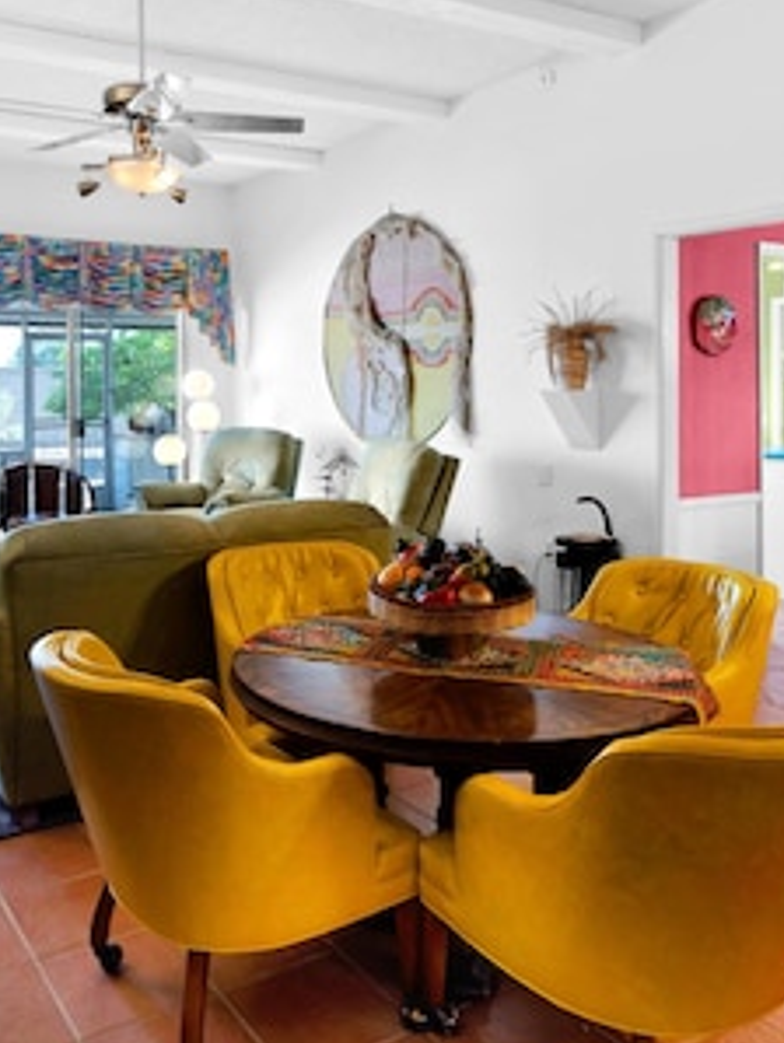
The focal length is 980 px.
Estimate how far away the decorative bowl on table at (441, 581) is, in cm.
233.8
